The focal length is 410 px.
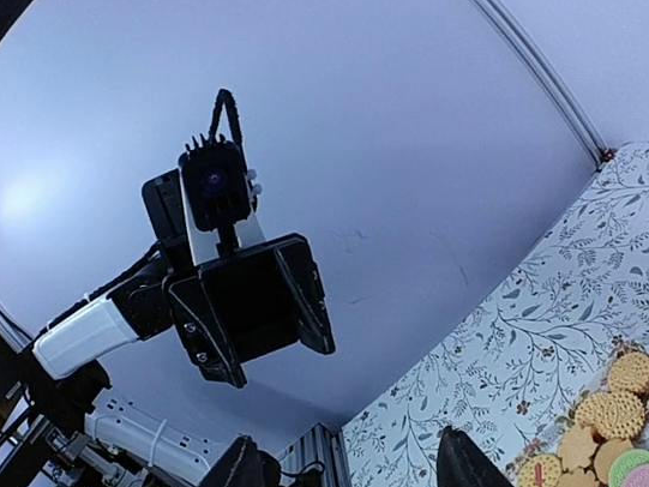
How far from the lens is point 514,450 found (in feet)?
1.15

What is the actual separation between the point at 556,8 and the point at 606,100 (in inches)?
7.01

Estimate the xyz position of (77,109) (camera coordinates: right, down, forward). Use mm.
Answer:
(-415, -222, 575)

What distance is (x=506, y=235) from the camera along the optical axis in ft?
2.19

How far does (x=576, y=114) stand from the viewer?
618mm

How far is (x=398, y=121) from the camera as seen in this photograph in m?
0.62

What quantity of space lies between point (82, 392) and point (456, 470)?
0.51 meters

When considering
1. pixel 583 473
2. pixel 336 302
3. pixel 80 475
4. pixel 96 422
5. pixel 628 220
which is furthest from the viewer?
pixel 80 475

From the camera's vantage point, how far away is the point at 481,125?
2.068ft

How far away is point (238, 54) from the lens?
583 mm

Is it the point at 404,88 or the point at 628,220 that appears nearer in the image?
the point at 628,220

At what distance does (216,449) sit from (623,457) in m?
0.45

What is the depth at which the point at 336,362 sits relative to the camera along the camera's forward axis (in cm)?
68.7

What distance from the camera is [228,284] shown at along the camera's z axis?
0.24 metres

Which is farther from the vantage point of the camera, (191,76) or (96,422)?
(191,76)

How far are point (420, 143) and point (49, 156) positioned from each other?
0.63 metres

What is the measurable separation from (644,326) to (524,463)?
185mm

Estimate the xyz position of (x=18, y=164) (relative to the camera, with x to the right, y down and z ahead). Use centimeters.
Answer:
(-54.7, -13.8, 58.1)

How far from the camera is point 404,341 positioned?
0.69m

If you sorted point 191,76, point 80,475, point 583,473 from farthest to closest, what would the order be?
point 80,475 → point 191,76 → point 583,473

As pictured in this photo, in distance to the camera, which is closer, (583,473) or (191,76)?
(583,473)

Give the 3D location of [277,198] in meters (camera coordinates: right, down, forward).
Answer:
(-0.072, -0.069, 0.629)
